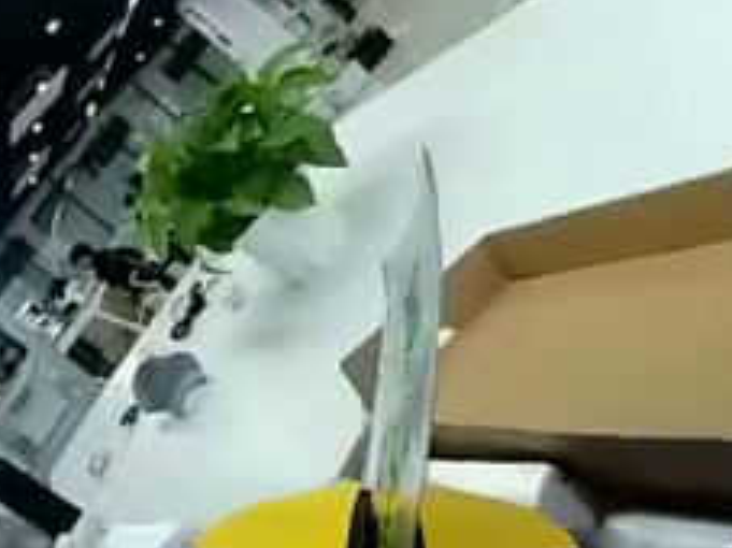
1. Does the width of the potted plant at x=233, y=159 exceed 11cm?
yes
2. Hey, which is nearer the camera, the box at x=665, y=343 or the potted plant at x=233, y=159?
the box
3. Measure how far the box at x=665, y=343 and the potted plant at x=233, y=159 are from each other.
70cm
